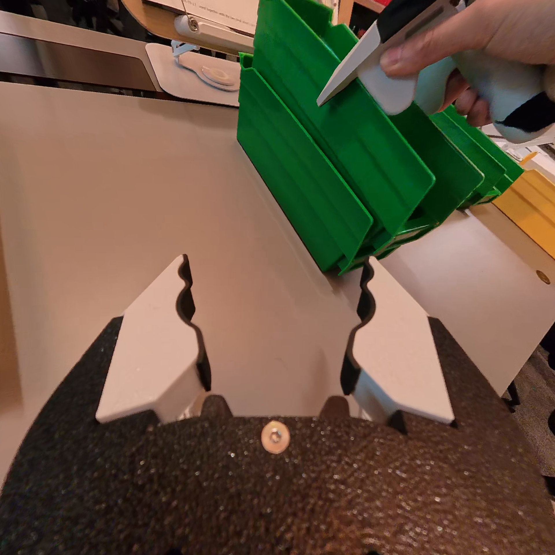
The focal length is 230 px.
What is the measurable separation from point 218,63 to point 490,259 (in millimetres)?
663

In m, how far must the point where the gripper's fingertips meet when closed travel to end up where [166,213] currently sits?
0.17

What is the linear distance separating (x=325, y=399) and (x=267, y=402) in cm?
5.6

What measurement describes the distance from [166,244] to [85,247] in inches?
2.65

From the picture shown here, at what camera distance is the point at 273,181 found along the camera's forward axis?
321 mm

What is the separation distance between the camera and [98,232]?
0.734ft

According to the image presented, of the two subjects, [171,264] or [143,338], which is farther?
[171,264]

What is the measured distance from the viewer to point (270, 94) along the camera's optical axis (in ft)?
0.87

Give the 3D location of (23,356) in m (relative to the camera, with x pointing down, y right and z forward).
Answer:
(0.055, -0.177, 0.162)

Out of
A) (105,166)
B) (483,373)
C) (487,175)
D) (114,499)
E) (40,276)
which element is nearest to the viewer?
(114,499)

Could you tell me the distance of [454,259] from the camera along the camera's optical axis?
0.41 metres

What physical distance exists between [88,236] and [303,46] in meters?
0.27

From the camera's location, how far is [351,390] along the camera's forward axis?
7.5cm

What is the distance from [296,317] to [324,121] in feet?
0.65

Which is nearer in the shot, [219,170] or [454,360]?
[454,360]

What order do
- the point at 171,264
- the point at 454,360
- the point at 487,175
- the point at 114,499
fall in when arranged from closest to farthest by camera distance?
the point at 114,499, the point at 454,360, the point at 171,264, the point at 487,175

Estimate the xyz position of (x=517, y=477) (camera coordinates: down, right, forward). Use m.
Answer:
(0.041, 0.049, 0.048)

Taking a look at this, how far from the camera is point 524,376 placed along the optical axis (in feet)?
4.61

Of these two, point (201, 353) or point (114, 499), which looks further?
point (201, 353)

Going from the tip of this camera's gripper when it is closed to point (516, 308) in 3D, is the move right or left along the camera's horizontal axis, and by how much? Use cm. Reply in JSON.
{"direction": "right", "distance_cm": 41.4}

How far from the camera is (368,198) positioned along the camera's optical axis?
0.698 ft

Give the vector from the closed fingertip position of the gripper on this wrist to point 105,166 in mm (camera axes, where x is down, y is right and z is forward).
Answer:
(-110, -194, 110)

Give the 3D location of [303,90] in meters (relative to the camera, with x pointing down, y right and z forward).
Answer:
(-0.187, 0.026, 0.233)

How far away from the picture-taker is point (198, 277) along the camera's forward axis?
0.24 meters

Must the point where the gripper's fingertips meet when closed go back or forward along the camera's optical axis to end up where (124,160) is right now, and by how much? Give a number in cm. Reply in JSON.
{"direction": "forward", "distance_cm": 12.4}

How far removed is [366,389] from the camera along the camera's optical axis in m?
0.07

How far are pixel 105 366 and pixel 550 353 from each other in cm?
135.0
